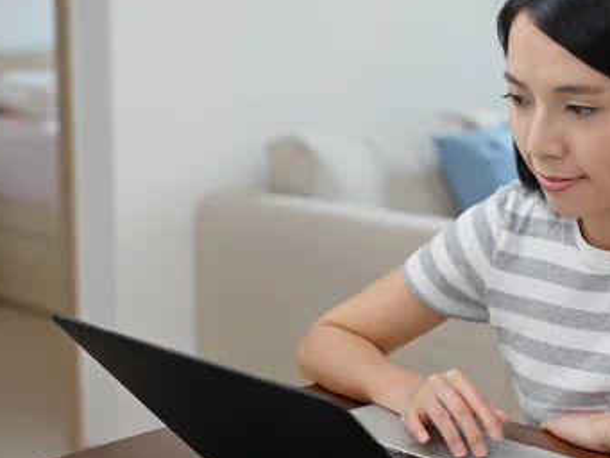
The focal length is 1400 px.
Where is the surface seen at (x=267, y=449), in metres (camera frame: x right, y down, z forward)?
(-0.03, 0.16, 1.03)

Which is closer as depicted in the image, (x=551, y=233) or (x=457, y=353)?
(x=551, y=233)

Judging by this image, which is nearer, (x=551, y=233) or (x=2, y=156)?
(x=551, y=233)

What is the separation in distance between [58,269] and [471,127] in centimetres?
163

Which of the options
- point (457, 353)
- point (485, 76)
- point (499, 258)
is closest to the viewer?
point (499, 258)

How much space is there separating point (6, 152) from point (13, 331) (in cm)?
68

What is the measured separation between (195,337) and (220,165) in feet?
1.26

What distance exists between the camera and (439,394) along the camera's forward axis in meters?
1.21

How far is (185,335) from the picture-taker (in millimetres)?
3090

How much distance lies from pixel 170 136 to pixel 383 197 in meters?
0.54

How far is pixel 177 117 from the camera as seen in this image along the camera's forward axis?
9.86 feet

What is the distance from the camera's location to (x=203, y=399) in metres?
1.03

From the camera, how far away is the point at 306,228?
9.32ft

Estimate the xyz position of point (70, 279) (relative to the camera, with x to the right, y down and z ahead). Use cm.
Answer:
(-51, 11, 303)

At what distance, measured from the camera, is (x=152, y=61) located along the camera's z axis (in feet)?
9.65

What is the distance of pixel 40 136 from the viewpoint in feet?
15.4

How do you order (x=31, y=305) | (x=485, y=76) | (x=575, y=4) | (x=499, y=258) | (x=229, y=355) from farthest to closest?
(x=31, y=305), (x=485, y=76), (x=229, y=355), (x=499, y=258), (x=575, y=4)

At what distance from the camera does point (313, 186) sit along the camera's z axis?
3050 millimetres

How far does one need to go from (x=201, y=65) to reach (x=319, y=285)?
0.58 meters

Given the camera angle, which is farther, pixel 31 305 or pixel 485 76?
pixel 31 305

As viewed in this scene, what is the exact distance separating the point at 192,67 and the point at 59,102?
0.29 metres

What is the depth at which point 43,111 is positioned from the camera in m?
4.88

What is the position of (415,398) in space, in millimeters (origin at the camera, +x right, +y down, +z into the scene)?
(98, 149, 1236)
